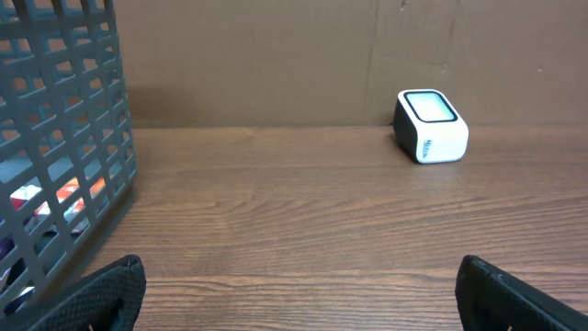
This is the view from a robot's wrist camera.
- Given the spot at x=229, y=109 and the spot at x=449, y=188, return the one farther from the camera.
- The spot at x=229, y=109 is further.
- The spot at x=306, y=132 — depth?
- Depth: 0.59 m.
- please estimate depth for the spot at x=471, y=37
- The camera is 0.55 m from the spot at x=471, y=37.
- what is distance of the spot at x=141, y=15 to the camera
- Somewhere near 0.51 m.
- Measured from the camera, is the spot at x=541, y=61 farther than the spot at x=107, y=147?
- yes
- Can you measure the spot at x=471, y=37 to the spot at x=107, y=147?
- 0.62 m or so.
